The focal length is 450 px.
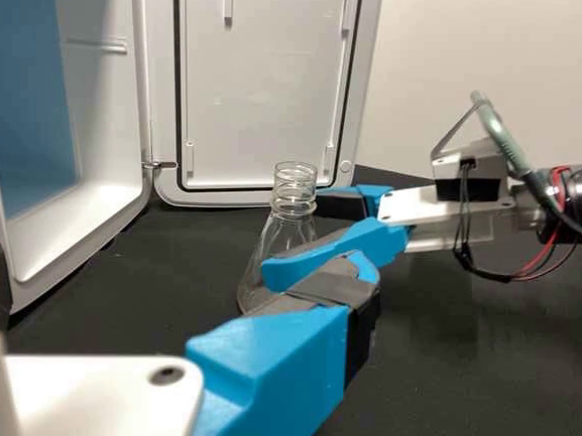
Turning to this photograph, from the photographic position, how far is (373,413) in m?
0.307

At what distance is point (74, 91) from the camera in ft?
1.677

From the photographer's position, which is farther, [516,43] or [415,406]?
[516,43]

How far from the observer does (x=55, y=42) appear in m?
0.488

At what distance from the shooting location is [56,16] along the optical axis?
481 mm

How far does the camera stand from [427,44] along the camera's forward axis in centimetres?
71.9

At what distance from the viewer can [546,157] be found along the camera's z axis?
716mm

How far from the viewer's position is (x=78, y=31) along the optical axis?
19.09 inches

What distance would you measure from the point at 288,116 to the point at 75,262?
303mm

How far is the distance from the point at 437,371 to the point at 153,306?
23.9 centimetres

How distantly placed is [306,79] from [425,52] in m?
0.269

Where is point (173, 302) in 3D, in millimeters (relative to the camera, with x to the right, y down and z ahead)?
(-103, 75, 399)

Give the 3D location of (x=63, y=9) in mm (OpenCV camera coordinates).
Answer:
(-237, -217, 478)

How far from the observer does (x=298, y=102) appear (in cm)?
57.1

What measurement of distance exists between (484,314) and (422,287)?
6.3 centimetres

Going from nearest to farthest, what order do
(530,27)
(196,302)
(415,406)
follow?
(415,406), (196,302), (530,27)

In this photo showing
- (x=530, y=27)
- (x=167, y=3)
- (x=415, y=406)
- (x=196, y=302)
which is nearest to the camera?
(x=415, y=406)

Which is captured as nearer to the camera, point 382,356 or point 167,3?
point 382,356

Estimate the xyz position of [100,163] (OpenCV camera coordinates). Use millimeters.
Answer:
(-226, -65, 541)

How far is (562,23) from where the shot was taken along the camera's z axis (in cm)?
65.0

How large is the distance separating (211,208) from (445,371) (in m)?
0.352

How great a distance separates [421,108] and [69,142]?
0.533 m

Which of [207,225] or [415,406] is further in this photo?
[207,225]
